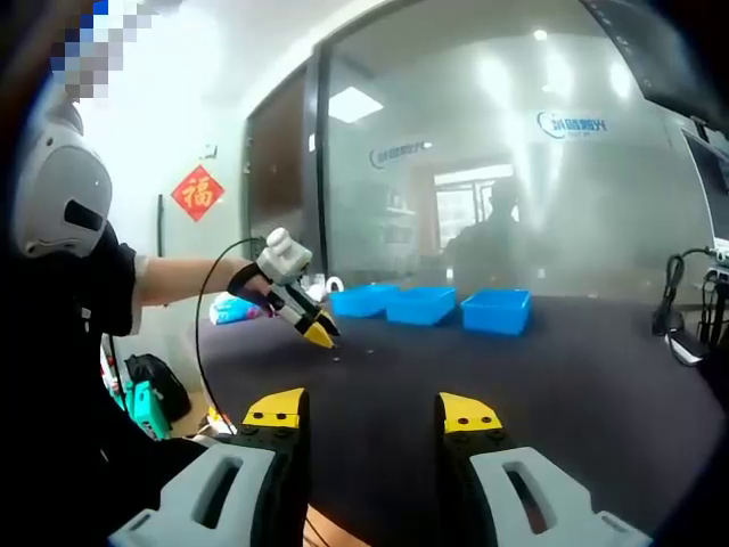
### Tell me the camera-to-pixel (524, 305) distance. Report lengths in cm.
~35.1 cm

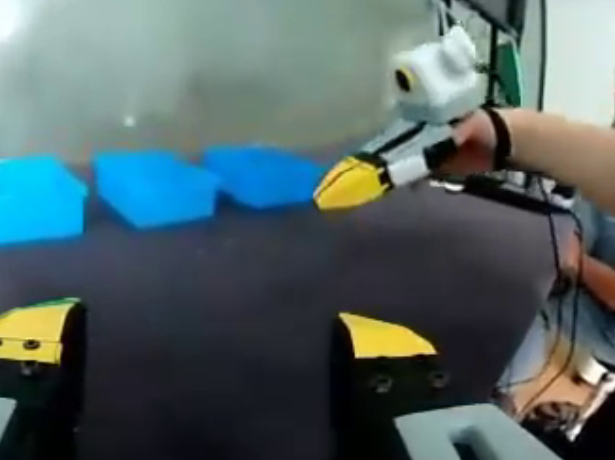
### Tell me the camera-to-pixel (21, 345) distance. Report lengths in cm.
~7.1 cm

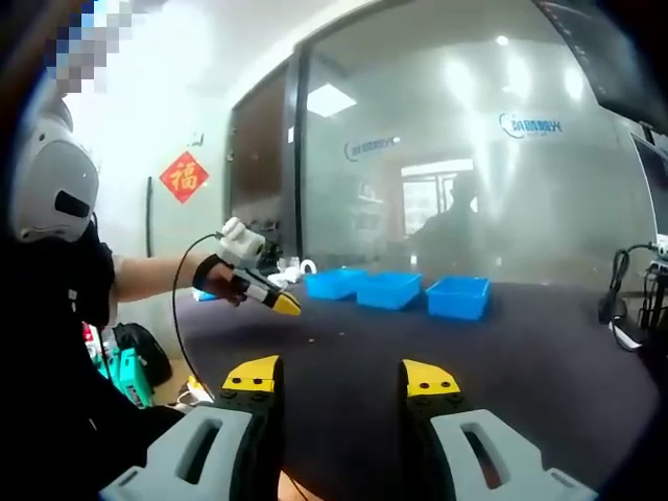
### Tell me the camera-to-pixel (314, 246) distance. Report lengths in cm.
~107.9 cm

